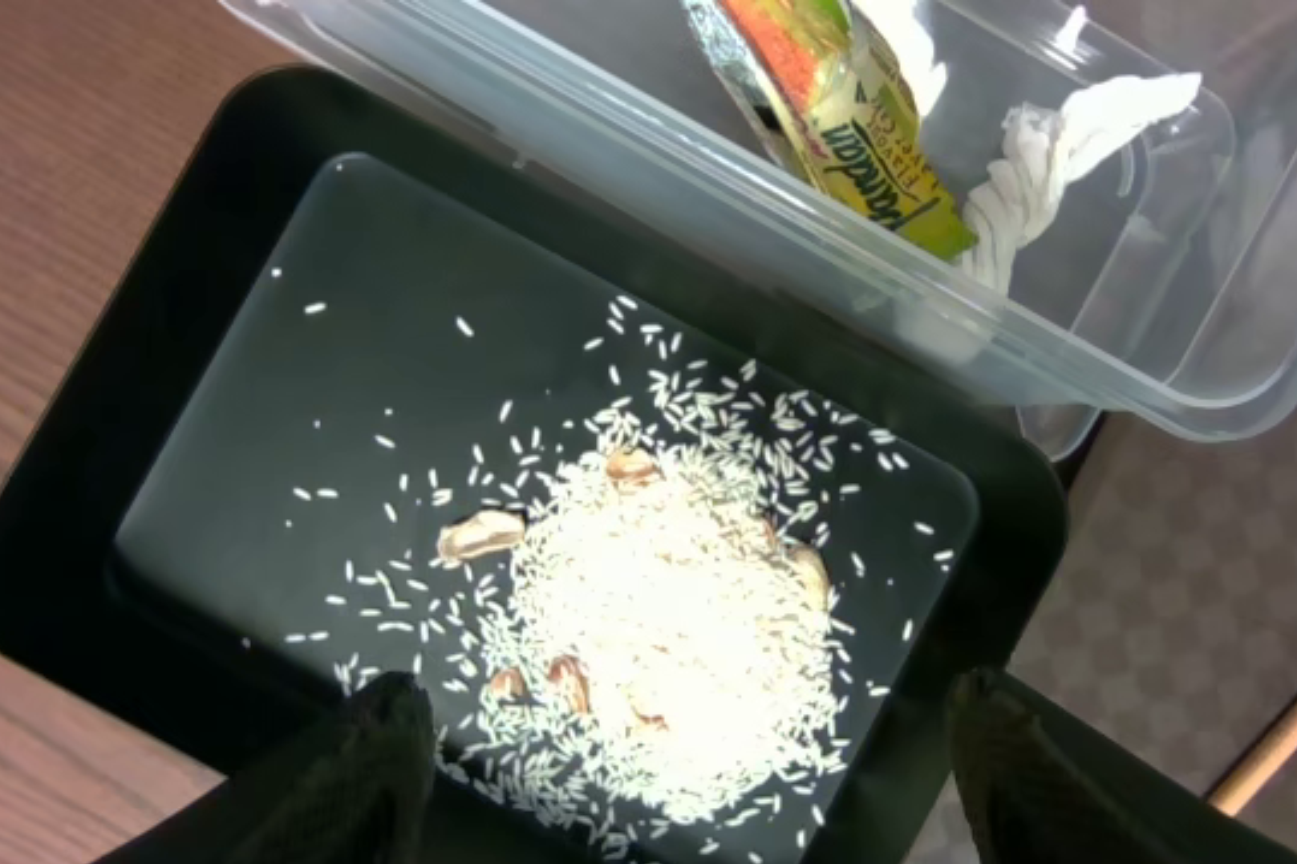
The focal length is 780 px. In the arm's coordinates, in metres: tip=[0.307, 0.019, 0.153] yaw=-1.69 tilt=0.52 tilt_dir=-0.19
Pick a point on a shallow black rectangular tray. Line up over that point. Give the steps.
Shallow black rectangular tray: pixel (114, 634)
Going straight down, the gripper lands at: (662, 568)
Error right in the image: about -0.174 m
Error up in the image: about -0.022 m
Image right, in the arm's axes = (cos(yaw), sin(yaw)) = (cos(-1.69), sin(-1.69)) = (-0.119, -0.993)
Image up, in the arm's axes = (-sin(yaw), cos(yaw)) = (0.993, -0.119)
Move = error right * image right + error up * image up = -0.174 * (-0.119, -0.993) + (-0.022) * (0.993, -0.119) = (-0.001, 0.175) m
Target = tip + move = (0.307, 0.019) + (-0.001, 0.175) = (0.306, 0.194) m
Distance to move = sqrt((-0.001)^2 + 0.175^2) = 0.175 m
Lined up to begin with (within 0.02 m)? 0.175 >= 0.02, so no
